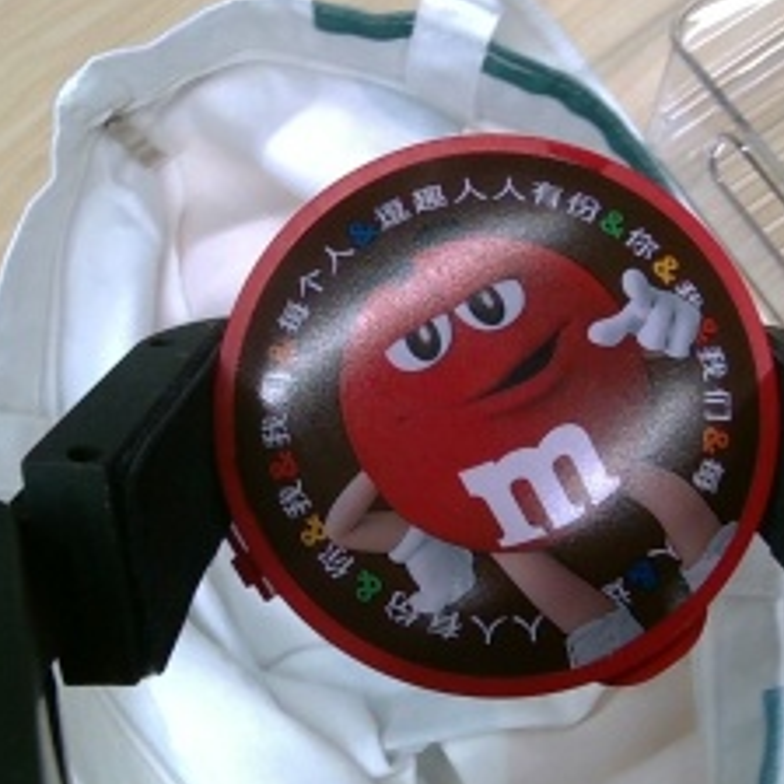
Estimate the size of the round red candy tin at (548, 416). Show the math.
True size: about 6.6 cm
Edge pixels: (218, 416), (775, 416)
Size in pixels = 775 - 218 = 557 px
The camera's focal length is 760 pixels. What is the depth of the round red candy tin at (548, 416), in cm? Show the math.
Distance from the camera = focal length * true size / size in pixels = 760 * 6.6 / 557 = 9.0 cm
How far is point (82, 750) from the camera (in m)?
0.237
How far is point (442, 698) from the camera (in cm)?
25.3
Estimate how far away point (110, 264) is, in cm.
26.3
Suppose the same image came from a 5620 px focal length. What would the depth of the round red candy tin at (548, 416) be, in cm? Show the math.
Distance from the camera = focal length * true size / size in pixels = 5620 * 6.6 / 557 = 66.6 cm
